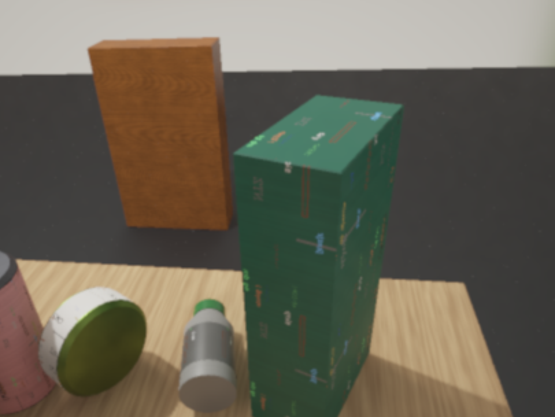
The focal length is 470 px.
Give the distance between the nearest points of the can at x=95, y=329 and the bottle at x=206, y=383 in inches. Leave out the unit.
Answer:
1.2
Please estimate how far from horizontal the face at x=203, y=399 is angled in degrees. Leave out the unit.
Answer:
90
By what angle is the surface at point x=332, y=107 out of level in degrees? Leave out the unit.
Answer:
0
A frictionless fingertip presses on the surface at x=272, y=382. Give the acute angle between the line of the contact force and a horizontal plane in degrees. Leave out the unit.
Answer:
0
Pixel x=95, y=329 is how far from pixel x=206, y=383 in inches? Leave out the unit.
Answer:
3.7
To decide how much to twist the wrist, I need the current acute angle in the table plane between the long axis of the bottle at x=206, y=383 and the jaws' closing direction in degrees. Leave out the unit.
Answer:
88
